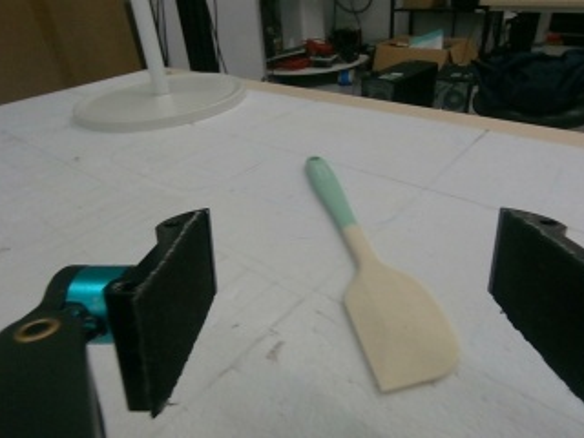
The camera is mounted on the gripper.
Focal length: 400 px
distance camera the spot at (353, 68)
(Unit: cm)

about 296.2 centimeters

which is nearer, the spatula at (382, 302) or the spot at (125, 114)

the spatula at (382, 302)

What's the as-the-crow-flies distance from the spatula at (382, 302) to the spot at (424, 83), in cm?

about 177.1 centimeters

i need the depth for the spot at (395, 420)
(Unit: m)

about 0.145 meters

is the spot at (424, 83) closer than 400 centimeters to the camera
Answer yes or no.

yes

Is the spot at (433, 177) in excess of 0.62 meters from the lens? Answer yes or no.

no

